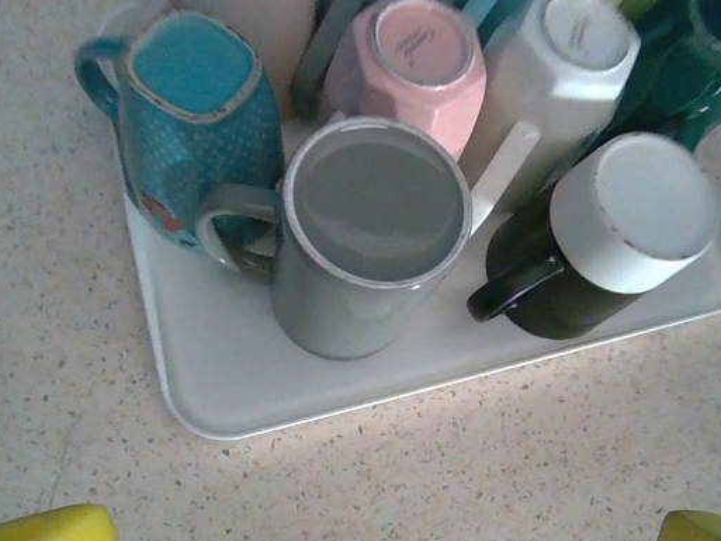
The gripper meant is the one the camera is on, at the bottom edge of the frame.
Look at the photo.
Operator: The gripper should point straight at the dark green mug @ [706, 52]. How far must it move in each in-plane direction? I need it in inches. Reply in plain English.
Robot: Approximately 6.3 inches right and 3.0 inches up.
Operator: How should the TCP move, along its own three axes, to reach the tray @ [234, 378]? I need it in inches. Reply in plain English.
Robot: In the end effector's own frame, reaching the tray @ [234, 378] takes a move of 3.2 inches left, 3.2 inches down and 7.3 inches forward.
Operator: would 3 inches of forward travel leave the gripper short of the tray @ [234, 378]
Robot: Yes
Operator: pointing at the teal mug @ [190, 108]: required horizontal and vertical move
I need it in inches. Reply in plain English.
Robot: Move the gripper 3.1 inches left and 2.2 inches up.
